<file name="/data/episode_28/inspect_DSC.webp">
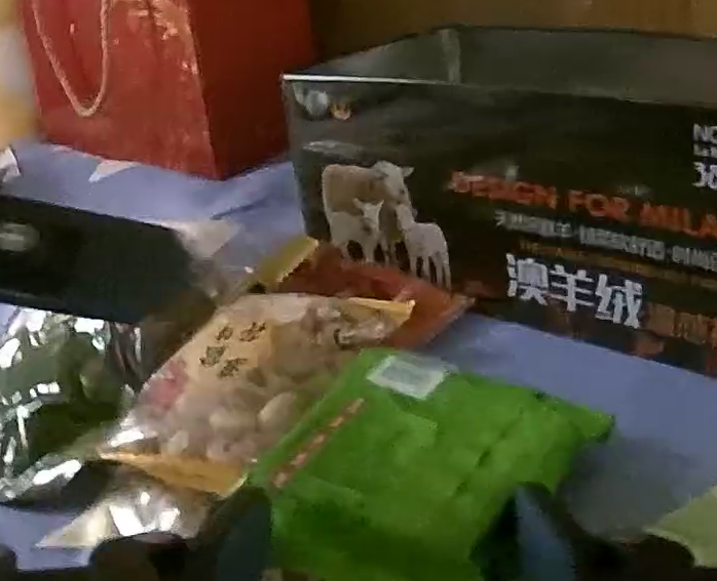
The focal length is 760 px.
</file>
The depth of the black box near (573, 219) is 23.1 cm.
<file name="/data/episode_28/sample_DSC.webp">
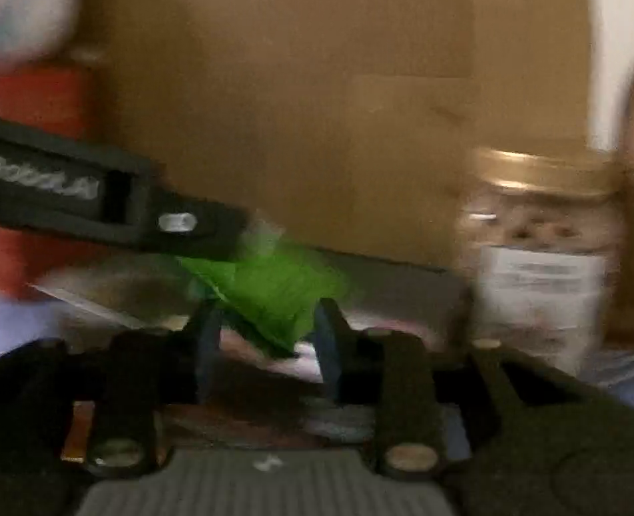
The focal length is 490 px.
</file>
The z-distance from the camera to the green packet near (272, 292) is 16.1 cm.
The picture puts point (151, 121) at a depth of 41.5 cm.
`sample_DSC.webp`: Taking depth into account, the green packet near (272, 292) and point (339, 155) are 23.0 cm apart.
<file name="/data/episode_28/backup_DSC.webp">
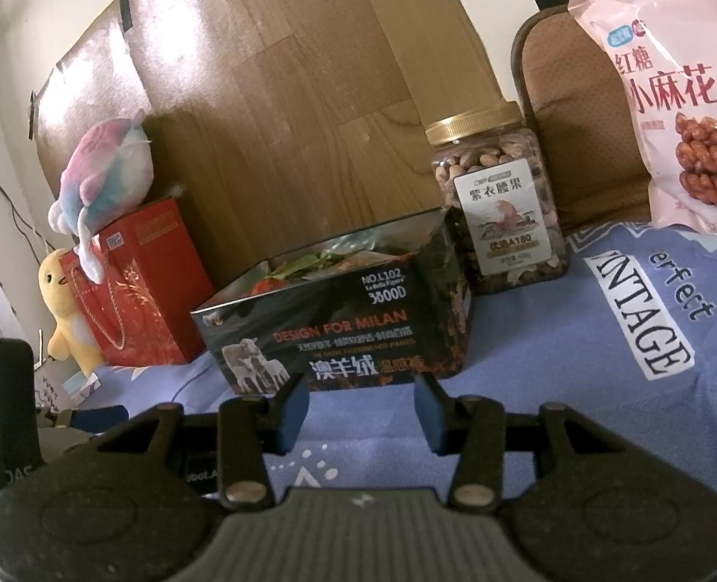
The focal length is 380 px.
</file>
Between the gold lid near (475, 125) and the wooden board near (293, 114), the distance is 21.6 cm.
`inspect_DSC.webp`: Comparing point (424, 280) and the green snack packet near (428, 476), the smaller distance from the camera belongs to the green snack packet near (428, 476).
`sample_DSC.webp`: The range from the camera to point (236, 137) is 39.3 cm.
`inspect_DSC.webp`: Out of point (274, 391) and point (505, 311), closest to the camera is point (274, 391).
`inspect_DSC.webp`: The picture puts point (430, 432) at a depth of 17.3 cm.
